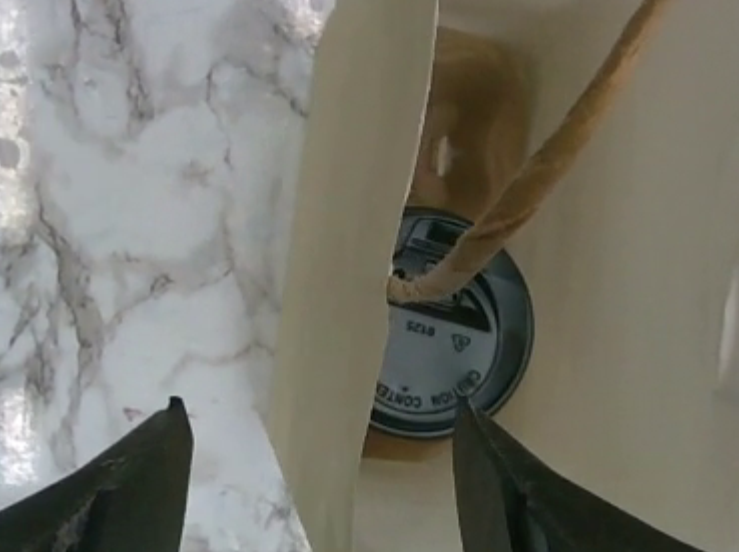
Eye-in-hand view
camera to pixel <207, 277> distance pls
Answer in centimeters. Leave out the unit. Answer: 41.6
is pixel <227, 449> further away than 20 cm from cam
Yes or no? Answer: yes
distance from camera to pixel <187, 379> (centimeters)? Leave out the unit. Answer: 41.1
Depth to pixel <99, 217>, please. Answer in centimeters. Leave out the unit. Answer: 40.7
